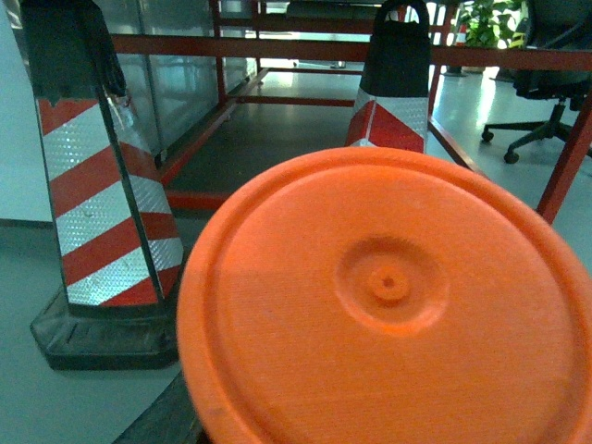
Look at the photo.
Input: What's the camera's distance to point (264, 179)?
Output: roughly 7.5 cm
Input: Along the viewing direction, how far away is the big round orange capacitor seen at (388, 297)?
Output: roughly 7.2 cm
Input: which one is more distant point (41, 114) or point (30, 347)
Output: point (30, 347)
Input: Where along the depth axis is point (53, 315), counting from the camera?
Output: roughly 78.1 cm
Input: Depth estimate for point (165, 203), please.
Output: roughly 80.8 cm
